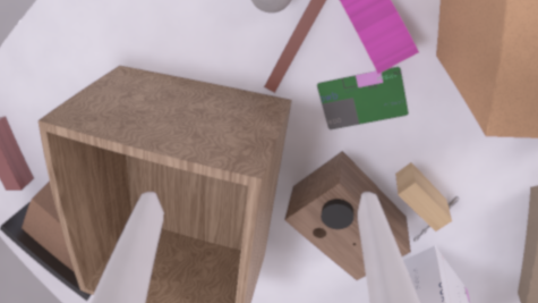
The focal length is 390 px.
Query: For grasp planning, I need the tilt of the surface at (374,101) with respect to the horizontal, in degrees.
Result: Approx. 0 deg
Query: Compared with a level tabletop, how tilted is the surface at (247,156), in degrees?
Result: Approx. 90 deg
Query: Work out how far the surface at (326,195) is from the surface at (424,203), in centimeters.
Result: Approx. 11 centimeters
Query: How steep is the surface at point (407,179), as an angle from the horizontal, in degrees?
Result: Approx. 89 deg
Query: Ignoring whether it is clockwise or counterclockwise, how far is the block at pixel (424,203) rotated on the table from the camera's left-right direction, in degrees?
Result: Approx. 42 deg
